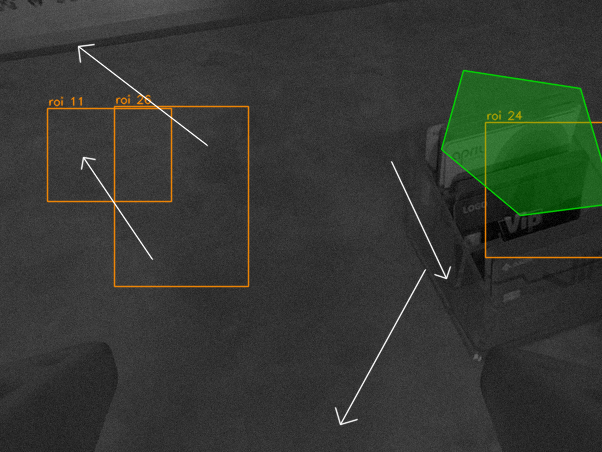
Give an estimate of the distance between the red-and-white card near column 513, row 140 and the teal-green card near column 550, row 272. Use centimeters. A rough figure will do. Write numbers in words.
eight centimetres
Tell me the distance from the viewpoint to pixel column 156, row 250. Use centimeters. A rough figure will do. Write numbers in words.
twenty-seven centimetres
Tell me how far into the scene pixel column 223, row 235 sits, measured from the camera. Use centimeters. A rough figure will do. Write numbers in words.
twenty-seven centimetres
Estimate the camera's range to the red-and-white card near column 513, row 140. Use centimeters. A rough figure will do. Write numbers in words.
twenty-one centimetres
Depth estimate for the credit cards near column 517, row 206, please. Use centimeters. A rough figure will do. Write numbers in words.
twenty-one centimetres
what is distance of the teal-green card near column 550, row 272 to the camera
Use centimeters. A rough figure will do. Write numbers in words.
twenty-one centimetres
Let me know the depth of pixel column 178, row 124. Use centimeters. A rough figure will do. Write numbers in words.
thirty-three centimetres
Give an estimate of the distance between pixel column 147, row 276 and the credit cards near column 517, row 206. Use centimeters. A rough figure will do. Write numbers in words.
twenty-four centimetres
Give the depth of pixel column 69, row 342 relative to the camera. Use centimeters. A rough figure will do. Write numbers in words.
twenty-three centimetres
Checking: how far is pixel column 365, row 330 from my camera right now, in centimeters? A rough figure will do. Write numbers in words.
twenty-three centimetres
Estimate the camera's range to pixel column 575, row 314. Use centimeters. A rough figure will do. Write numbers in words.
twenty-one centimetres
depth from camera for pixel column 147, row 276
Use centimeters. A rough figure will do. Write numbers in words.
twenty-six centimetres
